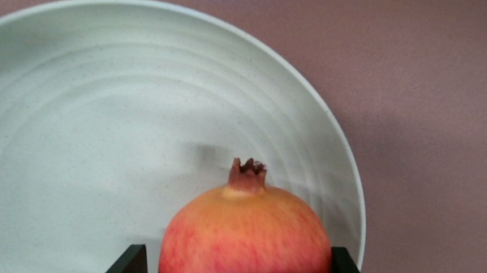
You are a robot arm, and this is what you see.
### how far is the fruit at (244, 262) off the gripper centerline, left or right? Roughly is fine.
right by 4 mm

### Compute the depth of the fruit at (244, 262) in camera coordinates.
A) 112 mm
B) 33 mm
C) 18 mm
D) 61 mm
A

